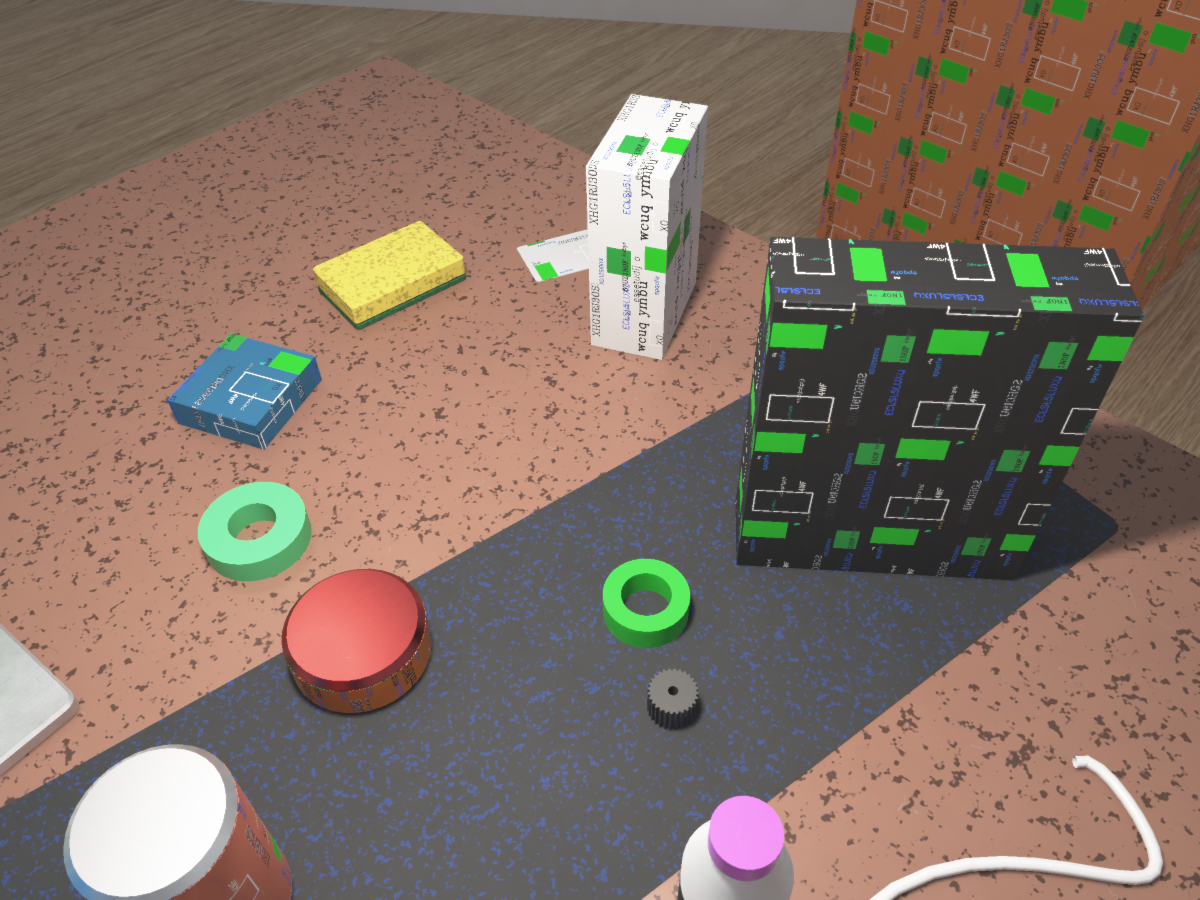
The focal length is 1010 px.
Work out how far the point at [865, 441] is from the camera's viewpoint. Tell me briefly.
Answer: Around 56.8 cm.
Work out how far the card at [556, 256] is from the camera's viewpoint. Tell me briefly.
Answer: Around 89.4 cm.
Work out how far the point at [670, 720] is from the camera's viewpoint. Tell me briefly.
Answer: Around 57.6 cm.
Work out how far the can at [357, 640] is from the camera's viewpoint. Tell me briefly.
Answer: Around 58.9 cm.
